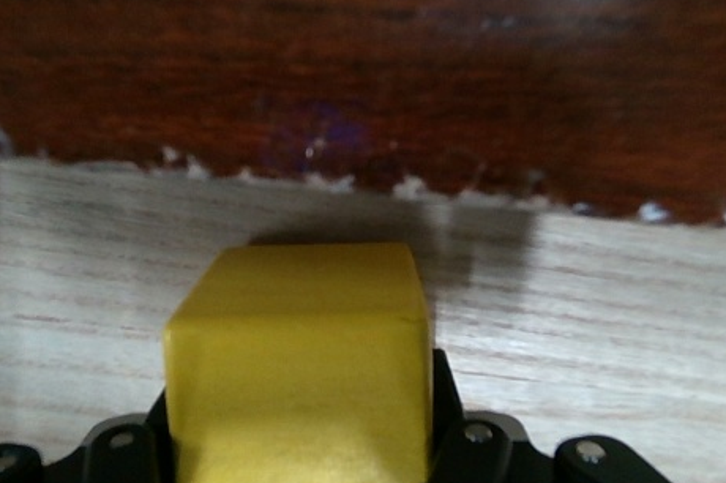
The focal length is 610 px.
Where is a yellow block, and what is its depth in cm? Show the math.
Location: (297, 343)
Edge pixels: (168, 387), (430, 387)
Span in the image = 430 - 168 = 262 px
Physical span ~ 5.0 cm
Depth = focal length * physical span / span in the image = 610 * 5.0 / 262 = 11.6 cm
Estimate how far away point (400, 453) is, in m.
0.117
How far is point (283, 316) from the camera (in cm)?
11.9
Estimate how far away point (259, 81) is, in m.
0.067
